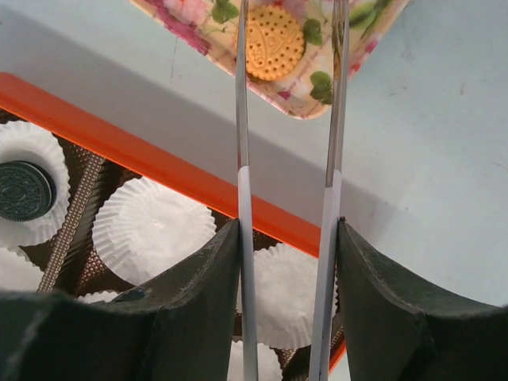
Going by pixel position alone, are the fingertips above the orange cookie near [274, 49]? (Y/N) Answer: N
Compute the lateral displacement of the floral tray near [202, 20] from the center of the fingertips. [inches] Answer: Left: 2.4 in
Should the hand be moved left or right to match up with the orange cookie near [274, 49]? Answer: Left
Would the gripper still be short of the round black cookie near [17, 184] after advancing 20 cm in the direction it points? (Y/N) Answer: N
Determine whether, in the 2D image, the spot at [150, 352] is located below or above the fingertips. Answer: Below
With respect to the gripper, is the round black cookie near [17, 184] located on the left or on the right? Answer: Left
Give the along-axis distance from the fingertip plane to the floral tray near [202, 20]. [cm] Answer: 16.2 cm
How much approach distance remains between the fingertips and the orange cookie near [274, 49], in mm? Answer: 141 mm
